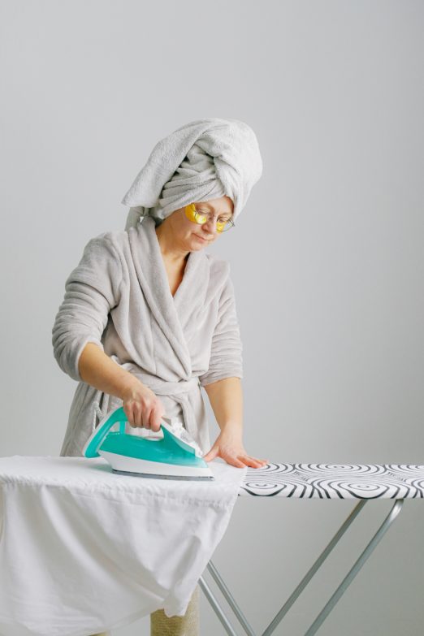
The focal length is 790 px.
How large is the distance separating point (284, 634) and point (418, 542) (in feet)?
1.83

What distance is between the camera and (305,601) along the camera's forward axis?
8.86 feet

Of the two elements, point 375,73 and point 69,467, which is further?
point 375,73

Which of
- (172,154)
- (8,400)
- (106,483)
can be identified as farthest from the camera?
(8,400)

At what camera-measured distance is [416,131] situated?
106 inches

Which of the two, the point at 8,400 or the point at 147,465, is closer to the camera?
the point at 147,465

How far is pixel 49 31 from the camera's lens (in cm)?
255

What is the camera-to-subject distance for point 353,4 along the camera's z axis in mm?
2697

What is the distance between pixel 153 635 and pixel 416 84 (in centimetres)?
196

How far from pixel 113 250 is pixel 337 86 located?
124cm

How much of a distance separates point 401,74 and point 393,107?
12 cm

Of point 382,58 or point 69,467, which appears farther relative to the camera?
point 382,58

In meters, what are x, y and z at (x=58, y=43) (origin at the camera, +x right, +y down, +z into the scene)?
(-0.50, -0.89, 2.55)

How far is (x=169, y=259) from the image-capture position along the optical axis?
1904 mm

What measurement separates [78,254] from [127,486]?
1.31 m

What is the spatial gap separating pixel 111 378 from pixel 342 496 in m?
0.52

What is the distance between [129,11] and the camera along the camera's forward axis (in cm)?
261

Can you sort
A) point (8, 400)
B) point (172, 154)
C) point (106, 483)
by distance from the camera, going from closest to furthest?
point (106, 483) < point (172, 154) < point (8, 400)

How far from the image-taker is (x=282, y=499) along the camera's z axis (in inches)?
105

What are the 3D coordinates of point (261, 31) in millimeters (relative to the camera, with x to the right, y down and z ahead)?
(167, -974, 2672)

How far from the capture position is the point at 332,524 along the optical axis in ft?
8.80

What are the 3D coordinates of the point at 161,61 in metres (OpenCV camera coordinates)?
(-0.17, -0.86, 2.62)

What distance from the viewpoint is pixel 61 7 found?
256cm
